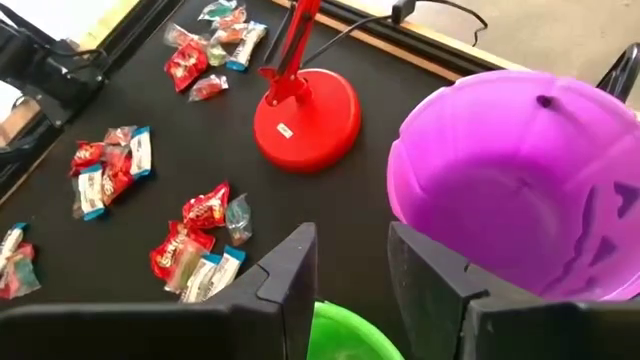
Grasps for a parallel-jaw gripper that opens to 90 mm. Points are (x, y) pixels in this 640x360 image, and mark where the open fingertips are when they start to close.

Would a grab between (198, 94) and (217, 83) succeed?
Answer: No

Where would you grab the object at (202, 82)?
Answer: [[197, 100], [219, 72]]

